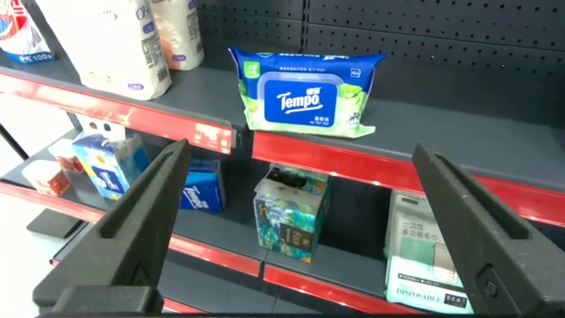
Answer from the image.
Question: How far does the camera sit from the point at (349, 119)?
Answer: I'd estimate 38.3 centimetres.

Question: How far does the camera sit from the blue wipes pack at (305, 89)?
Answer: I'd estimate 37.5 centimetres.

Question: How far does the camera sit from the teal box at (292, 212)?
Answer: I'd estimate 57.2 centimetres.

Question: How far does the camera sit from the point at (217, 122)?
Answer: I'd estimate 42.6 centimetres.

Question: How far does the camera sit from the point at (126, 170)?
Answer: I'd estimate 72.7 centimetres.

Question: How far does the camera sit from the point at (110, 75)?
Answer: I'd estimate 45.6 centimetres.

